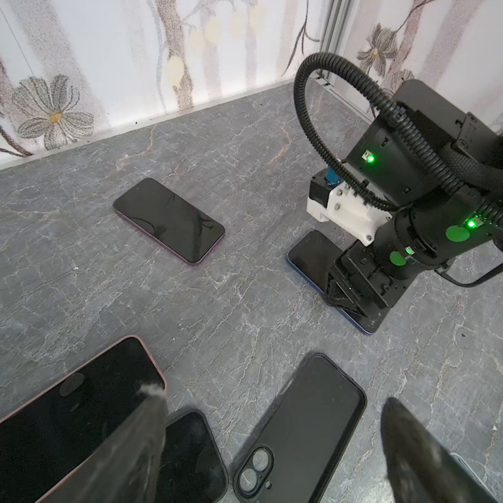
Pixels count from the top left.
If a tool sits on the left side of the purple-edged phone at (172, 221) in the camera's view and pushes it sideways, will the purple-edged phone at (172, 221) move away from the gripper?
no

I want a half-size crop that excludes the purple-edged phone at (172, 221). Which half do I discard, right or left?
left

